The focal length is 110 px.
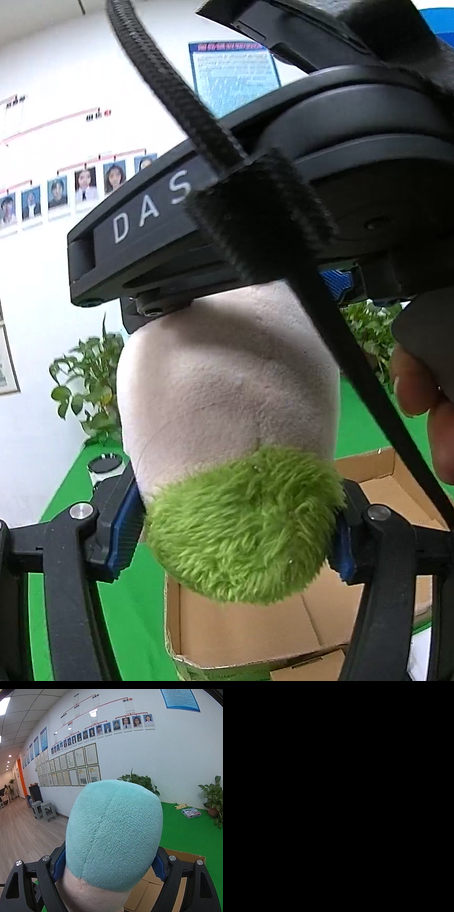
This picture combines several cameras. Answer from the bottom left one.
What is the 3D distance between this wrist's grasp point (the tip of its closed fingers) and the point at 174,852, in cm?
61.9

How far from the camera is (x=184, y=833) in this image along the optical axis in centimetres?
65.1

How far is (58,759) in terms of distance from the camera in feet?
6.61

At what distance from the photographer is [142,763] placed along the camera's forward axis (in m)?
1.17

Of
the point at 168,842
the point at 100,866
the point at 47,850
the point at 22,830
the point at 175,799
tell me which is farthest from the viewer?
the point at 22,830

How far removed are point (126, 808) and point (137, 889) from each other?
0.52 meters

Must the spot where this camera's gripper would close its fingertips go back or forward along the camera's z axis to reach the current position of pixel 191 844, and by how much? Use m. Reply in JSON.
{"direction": "forward", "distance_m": 0.406}

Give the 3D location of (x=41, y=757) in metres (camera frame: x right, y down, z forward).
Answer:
(-2.121, -1.374, 2.471)

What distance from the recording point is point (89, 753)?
153.7cm

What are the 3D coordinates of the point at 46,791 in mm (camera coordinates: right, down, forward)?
(-2134, -340, 2951)

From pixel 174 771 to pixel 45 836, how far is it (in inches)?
103.69

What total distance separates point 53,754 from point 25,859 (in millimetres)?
2394

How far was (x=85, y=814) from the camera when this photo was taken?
7.0 cm

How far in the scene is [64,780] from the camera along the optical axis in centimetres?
214.6

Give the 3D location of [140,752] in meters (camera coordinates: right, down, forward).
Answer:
(0.348, -0.577, 1.130)

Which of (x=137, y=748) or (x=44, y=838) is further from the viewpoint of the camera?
(x=44, y=838)

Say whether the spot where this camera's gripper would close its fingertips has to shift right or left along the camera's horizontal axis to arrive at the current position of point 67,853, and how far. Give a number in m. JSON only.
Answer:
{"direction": "left", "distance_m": 0.032}

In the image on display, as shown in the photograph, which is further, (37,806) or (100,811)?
(37,806)

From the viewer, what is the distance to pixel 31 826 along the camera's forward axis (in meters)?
2.37

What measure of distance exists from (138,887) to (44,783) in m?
3.56

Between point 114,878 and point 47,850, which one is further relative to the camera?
point 47,850

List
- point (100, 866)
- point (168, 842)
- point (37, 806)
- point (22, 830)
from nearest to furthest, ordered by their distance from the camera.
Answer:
1. point (100, 866)
2. point (168, 842)
3. point (22, 830)
4. point (37, 806)

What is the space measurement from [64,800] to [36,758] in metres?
2.05

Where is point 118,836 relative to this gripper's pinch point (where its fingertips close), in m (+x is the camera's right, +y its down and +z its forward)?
(0.007, -0.023, -0.065)

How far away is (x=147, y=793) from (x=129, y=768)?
4.228ft

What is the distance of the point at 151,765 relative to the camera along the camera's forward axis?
1.12m

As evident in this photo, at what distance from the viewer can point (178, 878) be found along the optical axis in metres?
0.04
